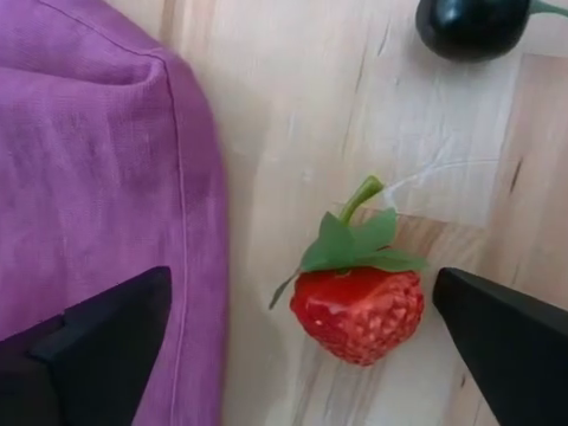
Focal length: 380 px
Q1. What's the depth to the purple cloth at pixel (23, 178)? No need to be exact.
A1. 11 centimeters.

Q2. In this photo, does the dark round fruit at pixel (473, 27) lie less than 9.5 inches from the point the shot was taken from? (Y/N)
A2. Y.

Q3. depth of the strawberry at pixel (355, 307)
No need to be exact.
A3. 10 centimeters.

